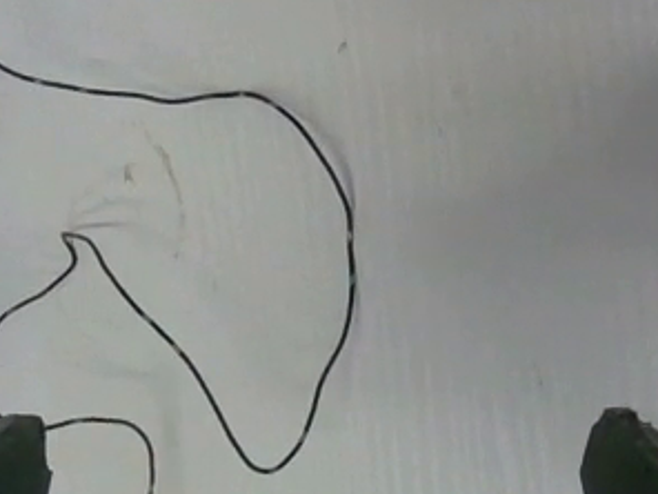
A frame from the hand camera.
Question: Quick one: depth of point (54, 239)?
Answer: Approximately 0.328m.

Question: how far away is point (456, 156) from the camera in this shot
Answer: Approximately 0.256m.

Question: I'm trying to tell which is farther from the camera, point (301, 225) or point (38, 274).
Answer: Point (38, 274).

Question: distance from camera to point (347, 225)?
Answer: Approximately 0.275m.

